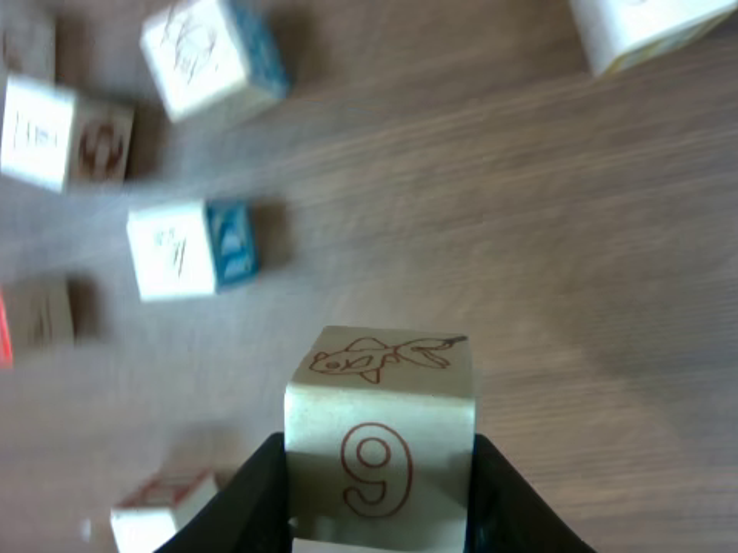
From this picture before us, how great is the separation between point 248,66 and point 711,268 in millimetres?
161

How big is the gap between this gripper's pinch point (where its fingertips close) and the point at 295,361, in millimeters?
107

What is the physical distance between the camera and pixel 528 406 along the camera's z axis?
177mm

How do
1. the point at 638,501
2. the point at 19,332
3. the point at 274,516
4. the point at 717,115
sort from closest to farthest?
the point at 274,516 < the point at 717,115 < the point at 638,501 < the point at 19,332

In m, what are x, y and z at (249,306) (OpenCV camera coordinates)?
(-0.047, 0.012, 0.199)

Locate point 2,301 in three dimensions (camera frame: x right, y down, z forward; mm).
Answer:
(-141, 10, 194)

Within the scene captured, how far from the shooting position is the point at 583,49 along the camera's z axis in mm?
156

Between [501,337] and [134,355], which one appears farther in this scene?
[134,355]

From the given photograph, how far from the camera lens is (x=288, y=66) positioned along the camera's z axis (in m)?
0.181

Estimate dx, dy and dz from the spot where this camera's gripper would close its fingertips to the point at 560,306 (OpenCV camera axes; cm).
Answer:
(6.4, -2.4, 7.4)

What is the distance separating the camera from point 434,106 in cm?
17.0

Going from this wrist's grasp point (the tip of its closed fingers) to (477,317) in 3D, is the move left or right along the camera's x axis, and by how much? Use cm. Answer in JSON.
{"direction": "right", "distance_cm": 3.7}

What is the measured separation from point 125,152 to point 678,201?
20.2 cm

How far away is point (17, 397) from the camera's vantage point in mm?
238

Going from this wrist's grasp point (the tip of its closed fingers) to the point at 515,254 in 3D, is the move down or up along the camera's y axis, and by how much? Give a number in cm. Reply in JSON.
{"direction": "up", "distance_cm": 4.2}

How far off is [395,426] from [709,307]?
13.2 cm

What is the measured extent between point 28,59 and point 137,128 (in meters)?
0.046

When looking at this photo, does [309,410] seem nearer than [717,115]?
Yes

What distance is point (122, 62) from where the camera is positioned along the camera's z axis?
0.650ft

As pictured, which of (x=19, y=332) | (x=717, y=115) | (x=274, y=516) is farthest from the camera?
(x=19, y=332)

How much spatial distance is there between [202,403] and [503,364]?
125 millimetres

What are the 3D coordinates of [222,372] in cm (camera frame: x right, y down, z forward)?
(-6.0, 4.0, 20.7)

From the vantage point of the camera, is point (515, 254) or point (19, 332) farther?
point (19, 332)

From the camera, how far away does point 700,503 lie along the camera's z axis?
0.167 meters

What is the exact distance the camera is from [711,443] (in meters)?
0.163

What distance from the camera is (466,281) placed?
0.176m

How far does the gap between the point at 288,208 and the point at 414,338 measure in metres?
0.101
